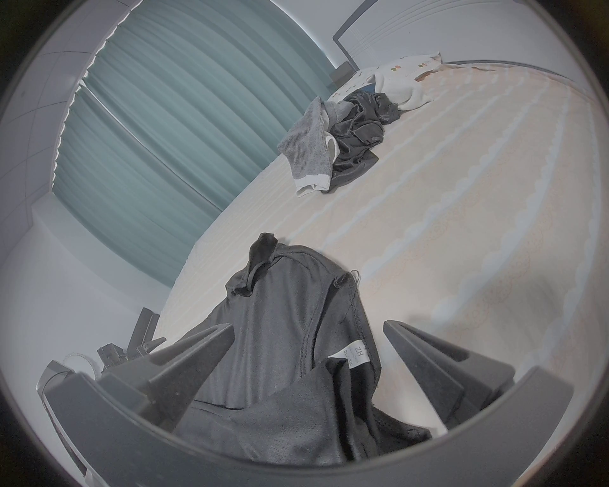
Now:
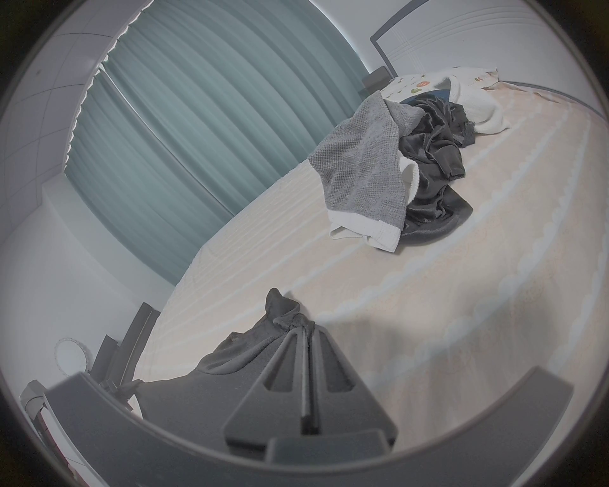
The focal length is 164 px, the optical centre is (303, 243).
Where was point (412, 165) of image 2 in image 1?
[332, 139]
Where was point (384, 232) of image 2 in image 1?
[321, 179]
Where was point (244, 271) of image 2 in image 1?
[239, 238]
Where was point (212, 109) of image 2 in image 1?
[194, 114]
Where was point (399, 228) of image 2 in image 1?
[328, 175]
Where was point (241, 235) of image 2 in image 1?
[233, 219]
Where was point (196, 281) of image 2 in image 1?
[196, 266]
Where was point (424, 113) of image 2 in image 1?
[353, 105]
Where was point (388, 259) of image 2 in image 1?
[327, 196]
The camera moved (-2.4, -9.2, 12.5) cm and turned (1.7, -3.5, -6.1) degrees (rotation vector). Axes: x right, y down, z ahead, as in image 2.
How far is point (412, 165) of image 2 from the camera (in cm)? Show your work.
In image 1: (332, 139)
Lens distortion: too large to triangulate
Depth ≈ 14.1 cm
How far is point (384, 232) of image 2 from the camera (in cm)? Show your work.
In image 1: (321, 179)
Lens distortion: small
With the camera's turn undone = (321, 179) rotated by (-1.7, 3.5, 6.1) degrees = (337, 187)
Disparity in x = 337 - 384 = -47 px
Pixels from centre = 337 - 303 = 34 px
Depth = (focal length * move right - pixels from centre * move ahead) / disparity = (164 * (-2.4) - 34 * 12.5) / (-47) = (-393.6 - 425) / (-47) = -818.6 / (-47) = 17.4 cm
